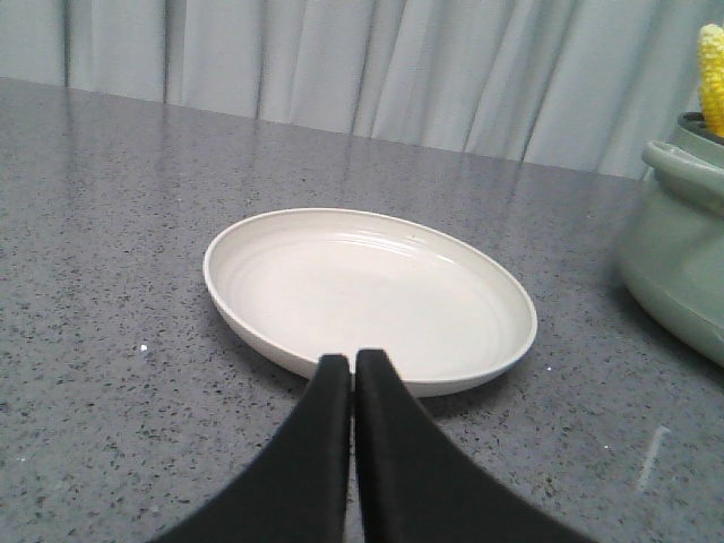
Question: How far away does the grey counter at (103,373) sit from the point where this was shot?
Options: 101.4cm | 51.7cm | 26.4cm | 198.9cm
Answer: 26.4cm

Question: Is the cream plate at (373,282) nearer the camera than pixel (649,498) is?
Options: No | Yes
Answer: No

Question: what is distance of pixel (151,404) to the camera
Options: 49.9cm | 25.1cm | 12.6cm
Answer: 25.1cm

Question: Which is nearer to us in this shot, pixel (152,62) or pixel (622,302)?
Options: pixel (622,302) | pixel (152,62)
Answer: pixel (622,302)

Question: Would pixel (537,524) be more than 9cm from the camera in this shot?
Options: Yes | No
Answer: No

Question: Need depth of pixel (652,243) from the camera.
Options: 17.6cm | 37.4cm | 79.6cm | 8.3cm
Answer: 37.4cm

